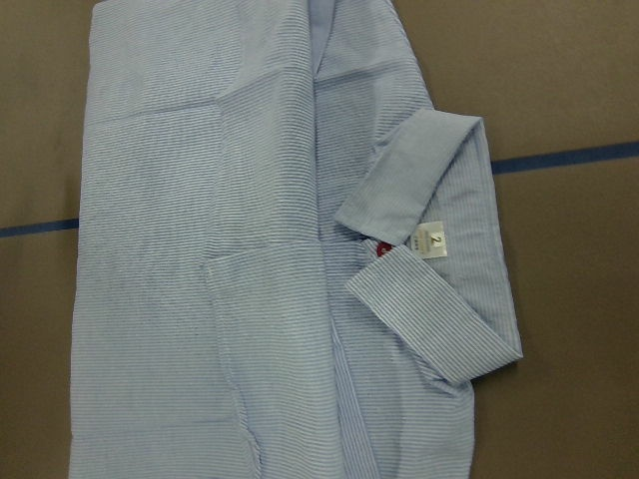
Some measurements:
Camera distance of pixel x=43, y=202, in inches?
18.2in
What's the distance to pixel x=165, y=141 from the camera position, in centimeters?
42.0cm
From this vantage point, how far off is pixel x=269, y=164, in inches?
14.2in
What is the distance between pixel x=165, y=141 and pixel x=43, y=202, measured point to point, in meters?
0.153m
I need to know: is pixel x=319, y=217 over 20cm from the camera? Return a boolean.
True
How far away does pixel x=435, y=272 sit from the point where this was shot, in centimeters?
31.8cm
